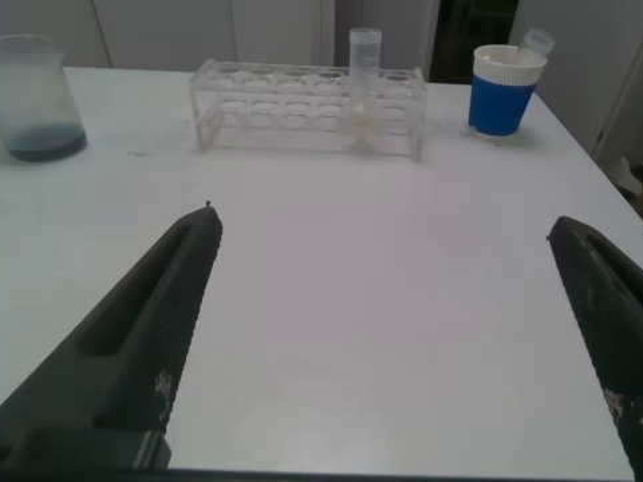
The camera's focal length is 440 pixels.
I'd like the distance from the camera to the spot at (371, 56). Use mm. 427 millimeters
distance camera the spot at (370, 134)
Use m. 0.464 meters
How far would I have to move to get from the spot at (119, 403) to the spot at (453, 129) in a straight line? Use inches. 20.3 inches
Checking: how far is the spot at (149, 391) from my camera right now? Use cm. 8.4 centimeters
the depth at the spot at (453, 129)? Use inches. 20.5 inches
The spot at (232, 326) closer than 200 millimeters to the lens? no
